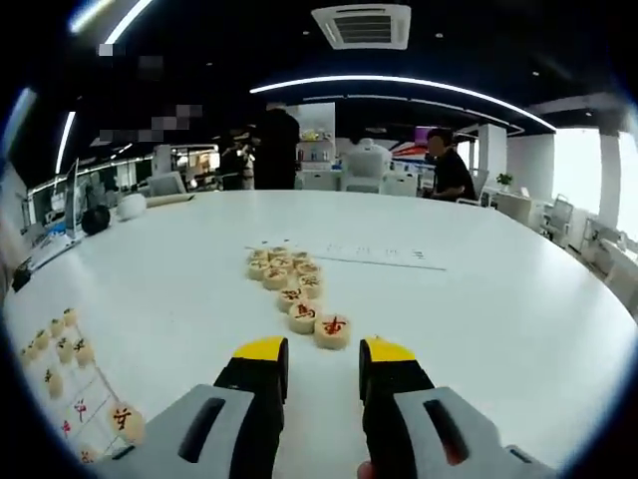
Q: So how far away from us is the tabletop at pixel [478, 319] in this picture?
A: 14.6 cm
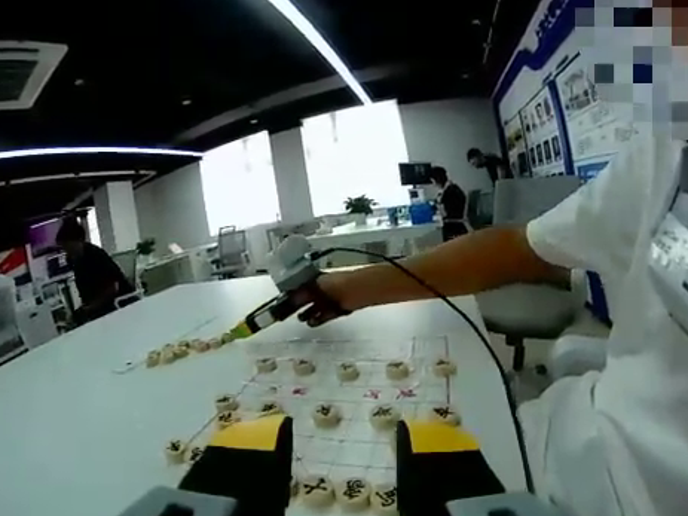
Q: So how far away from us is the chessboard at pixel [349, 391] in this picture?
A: 33.1 cm
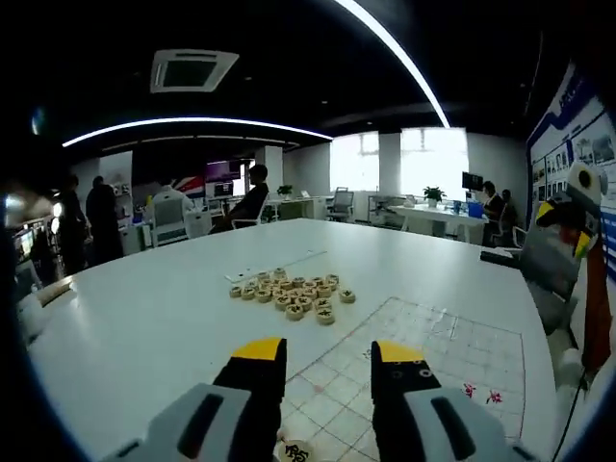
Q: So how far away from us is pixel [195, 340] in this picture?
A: 21.9 cm
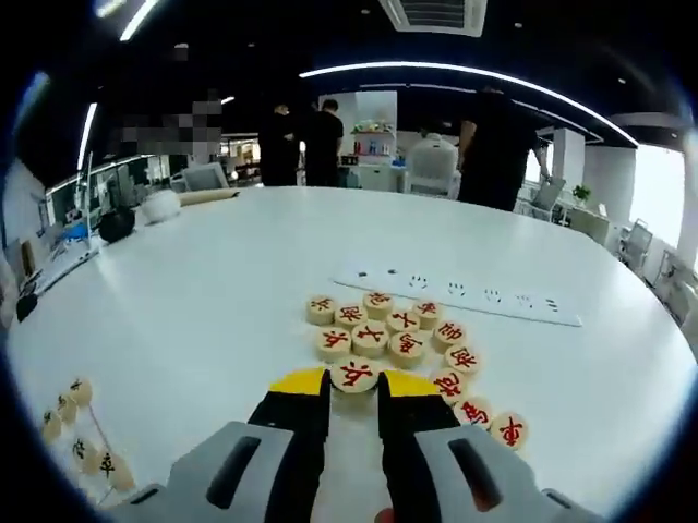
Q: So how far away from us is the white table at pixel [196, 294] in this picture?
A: 20.9 cm
